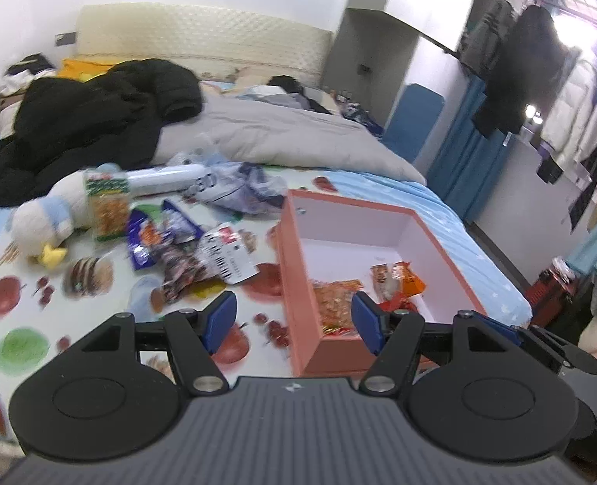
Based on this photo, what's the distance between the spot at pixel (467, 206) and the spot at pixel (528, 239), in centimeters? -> Approximately 63.6 centimeters
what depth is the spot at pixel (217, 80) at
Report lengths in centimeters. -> Approximately 168.3 centimeters
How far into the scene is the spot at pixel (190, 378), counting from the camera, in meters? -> Approximately 0.062 meters
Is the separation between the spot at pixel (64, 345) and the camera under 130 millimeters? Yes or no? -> No
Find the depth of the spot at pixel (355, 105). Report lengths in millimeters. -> Approximately 2120 millimeters
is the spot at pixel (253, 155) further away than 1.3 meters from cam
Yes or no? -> No
